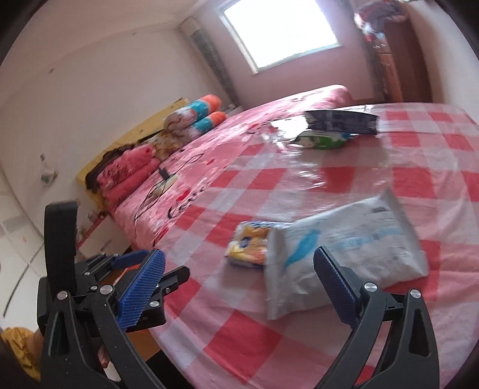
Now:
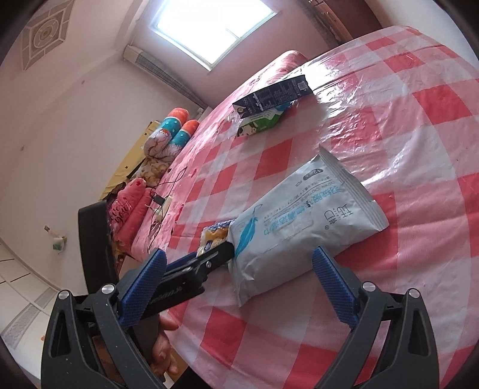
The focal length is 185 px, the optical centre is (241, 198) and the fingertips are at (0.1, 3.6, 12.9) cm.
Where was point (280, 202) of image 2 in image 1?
[347, 224]
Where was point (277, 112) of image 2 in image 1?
[341, 137]
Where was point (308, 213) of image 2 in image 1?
[375, 245]
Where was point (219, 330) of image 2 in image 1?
[238, 338]
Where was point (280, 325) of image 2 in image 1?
[330, 345]
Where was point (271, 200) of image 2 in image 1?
[338, 219]
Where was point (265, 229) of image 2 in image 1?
[330, 246]
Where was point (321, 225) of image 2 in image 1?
[385, 259]
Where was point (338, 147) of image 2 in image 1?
[399, 192]
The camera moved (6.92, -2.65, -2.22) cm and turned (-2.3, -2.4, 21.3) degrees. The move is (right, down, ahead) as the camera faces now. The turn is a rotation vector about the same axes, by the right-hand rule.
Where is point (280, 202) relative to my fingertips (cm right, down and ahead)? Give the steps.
Match in image 1: (347, 224)
Lens distortion: too large to triangulate
Estimated depth ≈ 15.7 cm
Right of the camera = (x - centre x) × depth / focal length = (280 - 241) × 15.7 / 185 = 3.3 cm
Down from the camera = (y - centre y) × depth / focal length = (202 - 198) × 15.7 / 185 = 0.3 cm
Offset = (right, down, depth) - fingertips = (3.3, 0.3, 15.7) - (0.1, 3.6, 12.9) = (3.2, -3.3, 2.8) cm
Between the fingers? no
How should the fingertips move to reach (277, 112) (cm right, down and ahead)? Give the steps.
Match in image 1: (341, 137)
Lens distortion: too large to triangulate
Estimated depth ≈ 27.6 cm
Right of the camera ≈ 5.9 cm
Down from the camera ≈ -14.2 cm
Offset = (right, down, depth) - fingertips = (5.9, -14.2, 27.6) - (0.1, 3.6, 12.9) = (5.8, -17.8, 14.7) cm
Between the fingers? no
